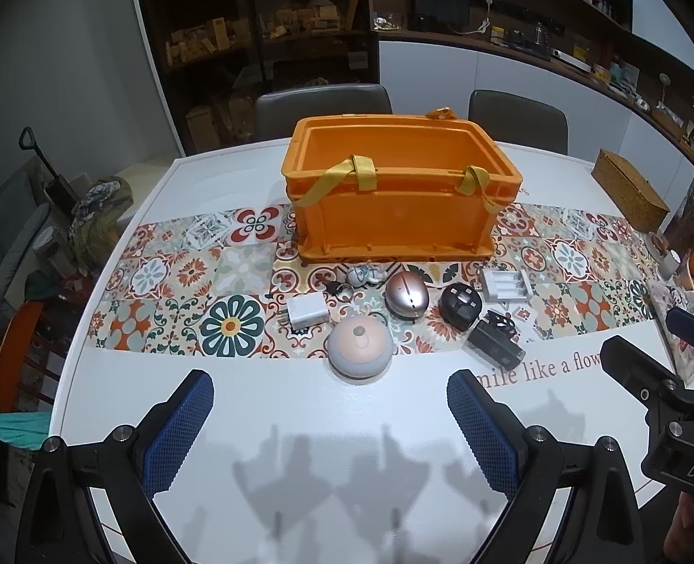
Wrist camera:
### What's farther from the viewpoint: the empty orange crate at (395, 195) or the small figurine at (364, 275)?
small figurine

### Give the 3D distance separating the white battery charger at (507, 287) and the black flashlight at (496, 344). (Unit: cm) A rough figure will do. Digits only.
11

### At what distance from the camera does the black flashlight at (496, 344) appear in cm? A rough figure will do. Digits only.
30

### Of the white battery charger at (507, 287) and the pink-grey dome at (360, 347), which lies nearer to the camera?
pink-grey dome

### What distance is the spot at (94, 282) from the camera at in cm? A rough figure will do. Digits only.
117

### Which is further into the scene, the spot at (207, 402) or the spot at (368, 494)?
spot at (368, 494)

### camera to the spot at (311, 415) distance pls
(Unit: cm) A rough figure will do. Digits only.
29

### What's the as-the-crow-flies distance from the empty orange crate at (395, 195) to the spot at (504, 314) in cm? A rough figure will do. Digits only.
21

